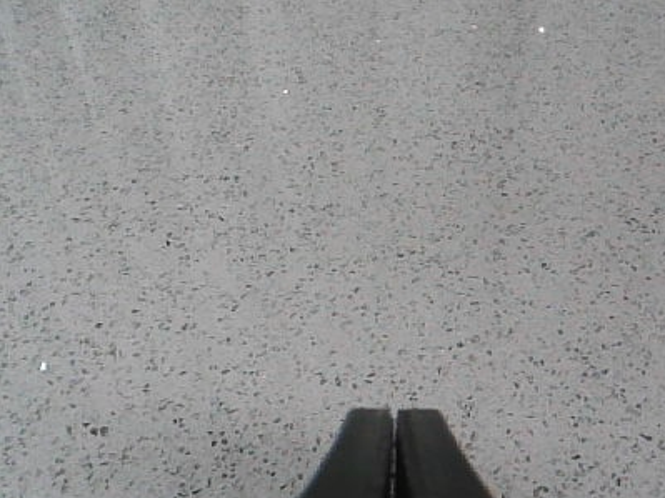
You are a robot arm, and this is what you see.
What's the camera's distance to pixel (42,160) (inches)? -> Its depth is about 15.6 inches.
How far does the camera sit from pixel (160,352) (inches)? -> The camera is 12.2 inches from pixel (160,352).
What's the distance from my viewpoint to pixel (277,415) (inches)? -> Looks like 11.2 inches.
